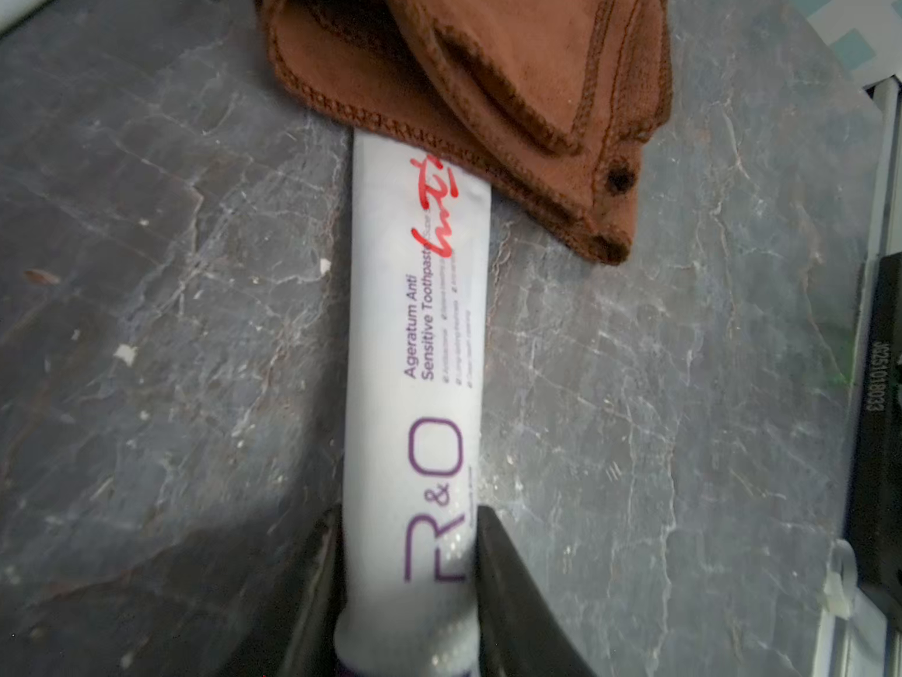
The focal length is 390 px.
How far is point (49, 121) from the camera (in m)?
0.10
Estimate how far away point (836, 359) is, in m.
0.20
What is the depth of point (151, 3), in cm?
11.7
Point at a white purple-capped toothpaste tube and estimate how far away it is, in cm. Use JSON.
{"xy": [405, 631], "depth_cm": 7.4}
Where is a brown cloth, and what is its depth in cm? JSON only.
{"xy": [514, 74], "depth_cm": 12.0}
